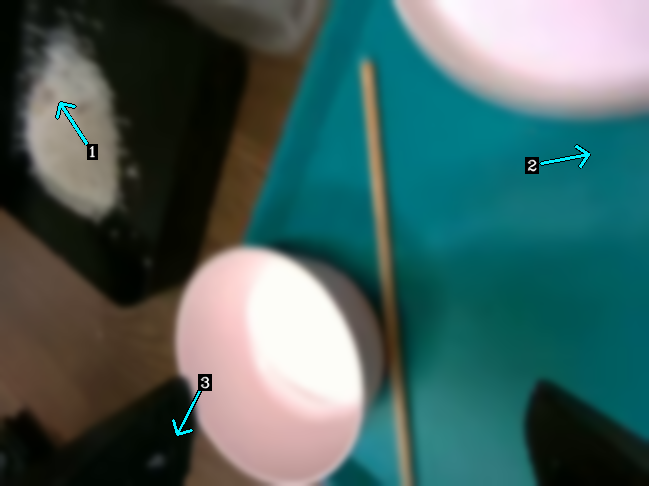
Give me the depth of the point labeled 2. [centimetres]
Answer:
17.7cm
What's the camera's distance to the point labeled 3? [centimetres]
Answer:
9.0cm
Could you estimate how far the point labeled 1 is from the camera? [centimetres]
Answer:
37.6cm
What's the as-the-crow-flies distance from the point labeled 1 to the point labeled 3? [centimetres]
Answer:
37.6cm
